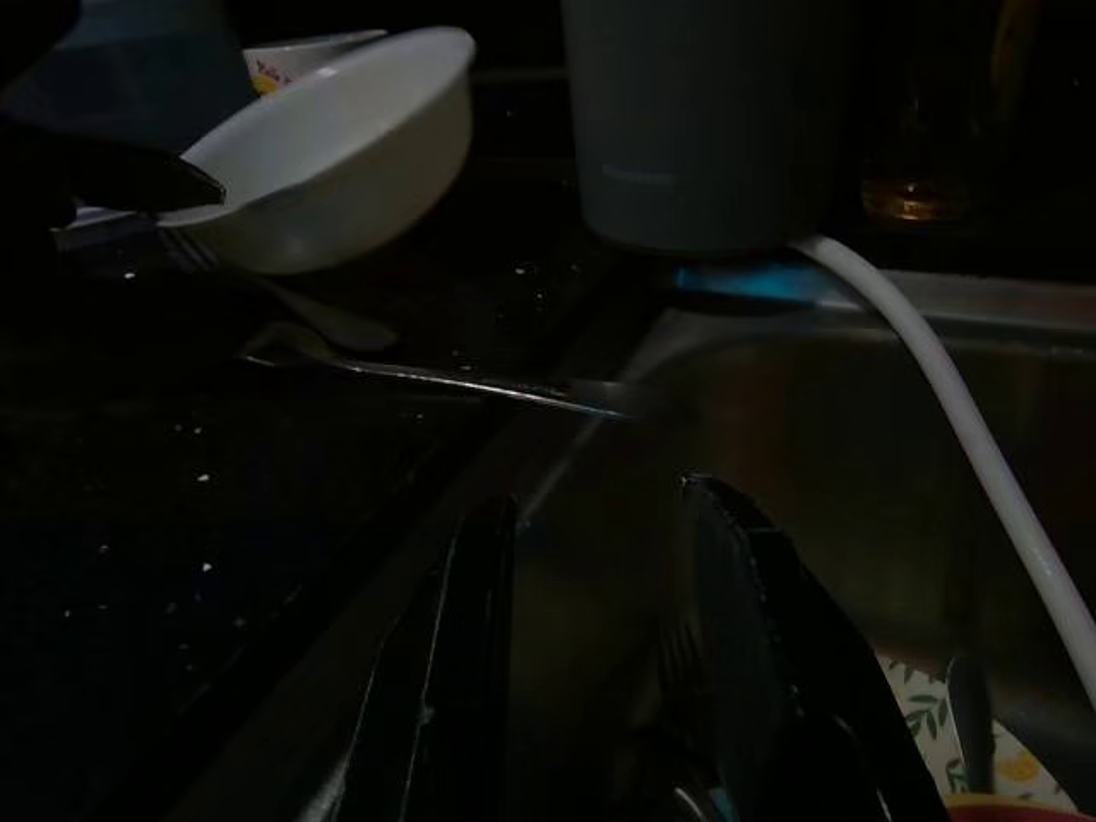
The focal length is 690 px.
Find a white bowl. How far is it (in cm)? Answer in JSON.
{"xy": [329, 166], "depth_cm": 22.9}
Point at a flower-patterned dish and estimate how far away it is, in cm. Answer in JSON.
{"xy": [1021, 778], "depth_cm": 28.9}
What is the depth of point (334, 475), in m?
0.182
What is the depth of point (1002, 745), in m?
0.295
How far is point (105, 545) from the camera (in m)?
0.161
